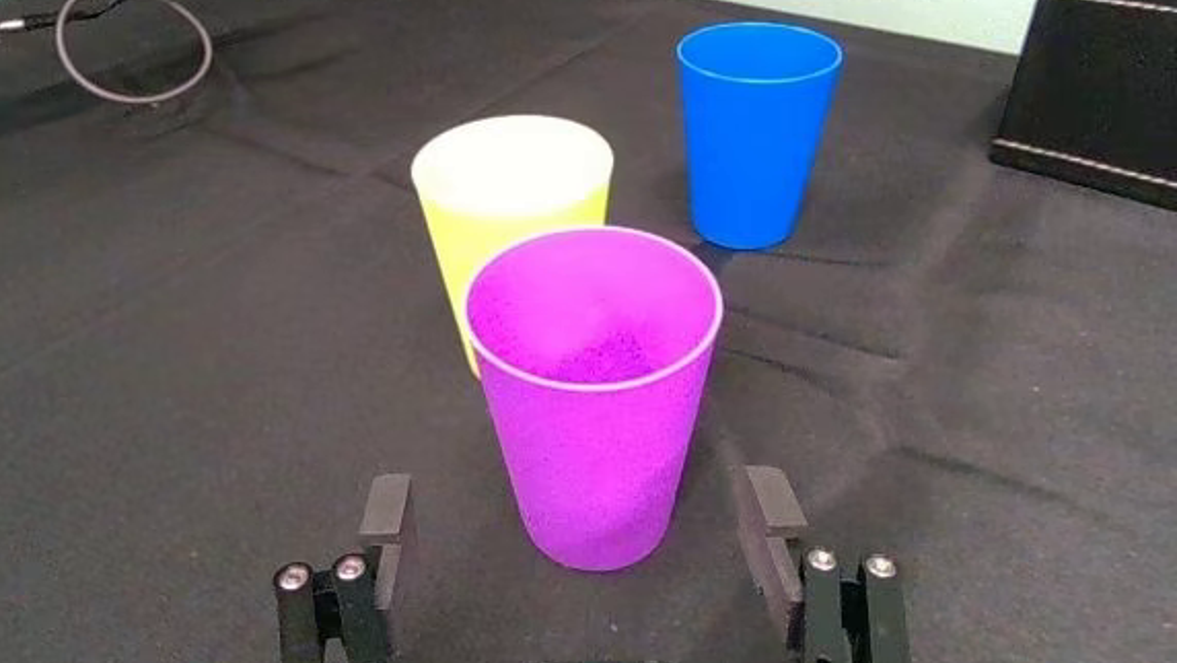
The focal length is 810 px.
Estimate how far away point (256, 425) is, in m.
0.281
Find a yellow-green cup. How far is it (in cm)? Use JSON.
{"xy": [503, 180], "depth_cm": 28.7}
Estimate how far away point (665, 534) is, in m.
0.236
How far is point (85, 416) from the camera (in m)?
0.289
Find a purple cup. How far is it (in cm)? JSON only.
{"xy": [593, 324], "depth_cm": 23.8}
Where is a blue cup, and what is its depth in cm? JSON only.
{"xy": [750, 176], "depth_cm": 32.4}
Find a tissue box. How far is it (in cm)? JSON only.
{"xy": [1091, 99], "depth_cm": 35.5}
